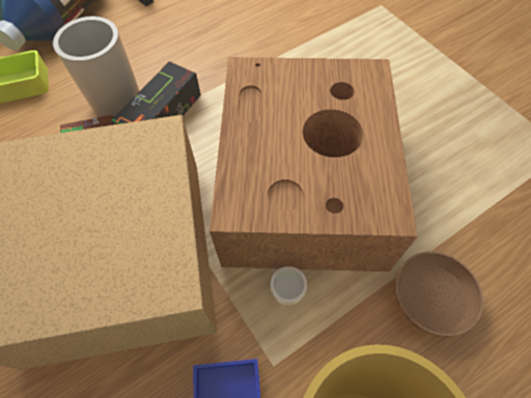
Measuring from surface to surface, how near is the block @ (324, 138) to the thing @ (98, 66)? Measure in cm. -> 11 centimetres
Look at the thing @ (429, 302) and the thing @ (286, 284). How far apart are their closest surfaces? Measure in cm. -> 7 centimetres
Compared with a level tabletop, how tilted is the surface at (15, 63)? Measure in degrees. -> 90°
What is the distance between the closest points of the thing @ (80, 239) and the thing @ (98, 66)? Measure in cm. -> 7 centimetres
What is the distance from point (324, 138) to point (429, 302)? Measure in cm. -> 17 centimetres
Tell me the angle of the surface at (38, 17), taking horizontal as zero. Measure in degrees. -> 71°
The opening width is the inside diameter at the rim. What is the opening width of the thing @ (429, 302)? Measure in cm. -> 7 centimetres
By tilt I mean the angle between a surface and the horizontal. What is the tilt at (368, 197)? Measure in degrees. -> 0°
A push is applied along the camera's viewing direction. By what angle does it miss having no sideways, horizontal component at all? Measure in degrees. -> 29°
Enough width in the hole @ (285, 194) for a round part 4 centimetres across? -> No
